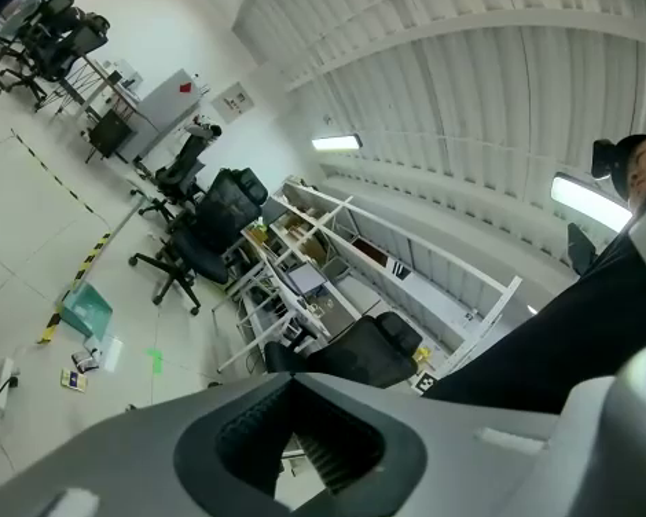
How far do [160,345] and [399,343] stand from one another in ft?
4.881

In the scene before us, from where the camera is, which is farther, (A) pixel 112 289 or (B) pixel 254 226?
(B) pixel 254 226

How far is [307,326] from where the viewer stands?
128.1cm

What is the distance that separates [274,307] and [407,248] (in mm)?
1834

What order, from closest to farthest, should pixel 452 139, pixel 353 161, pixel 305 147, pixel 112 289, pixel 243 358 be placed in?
pixel 112 289, pixel 243 358, pixel 452 139, pixel 353 161, pixel 305 147

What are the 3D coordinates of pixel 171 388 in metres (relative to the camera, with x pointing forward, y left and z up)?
(0.763, 0.758, -0.667)

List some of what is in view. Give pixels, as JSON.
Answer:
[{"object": "dustpan", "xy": [88, 310]}]

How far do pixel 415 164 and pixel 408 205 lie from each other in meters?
0.622

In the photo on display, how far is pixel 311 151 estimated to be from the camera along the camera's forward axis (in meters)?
4.215

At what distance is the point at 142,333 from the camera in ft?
2.752

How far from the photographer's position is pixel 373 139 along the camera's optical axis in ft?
9.634

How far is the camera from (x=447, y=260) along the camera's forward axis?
1.693 metres

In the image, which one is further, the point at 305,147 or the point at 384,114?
the point at 305,147

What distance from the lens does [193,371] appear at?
0.995 metres

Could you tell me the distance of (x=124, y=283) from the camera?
0.943 metres

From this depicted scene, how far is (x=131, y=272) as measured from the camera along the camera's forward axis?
1.063m

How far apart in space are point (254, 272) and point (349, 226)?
60.40 inches

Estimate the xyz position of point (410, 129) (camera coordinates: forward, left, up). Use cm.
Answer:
(227.9, -108.2, 153.8)
